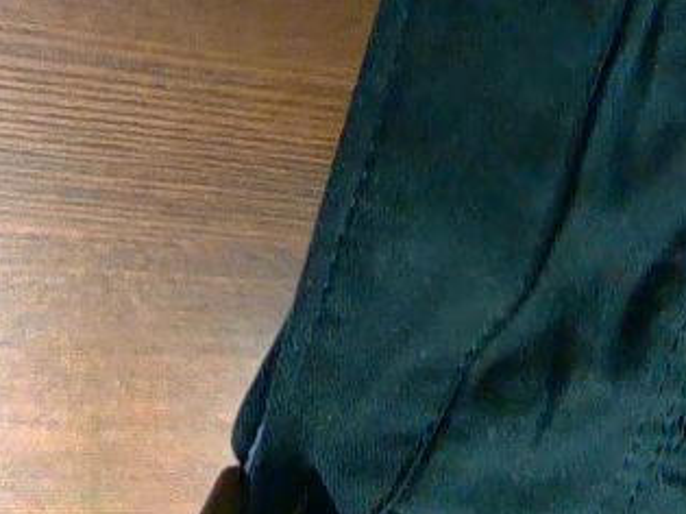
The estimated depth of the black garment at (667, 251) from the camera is 0.19m.
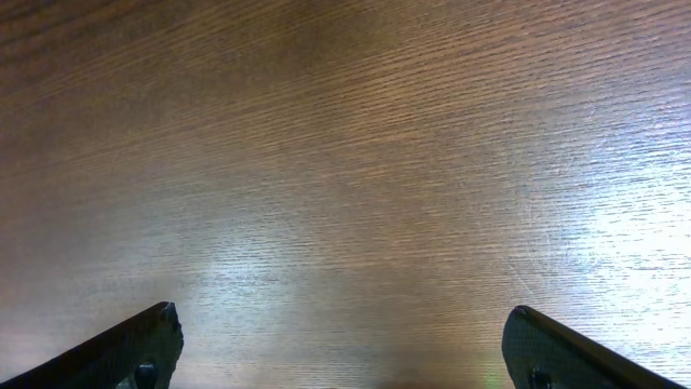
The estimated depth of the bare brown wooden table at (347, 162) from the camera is 0.20m.
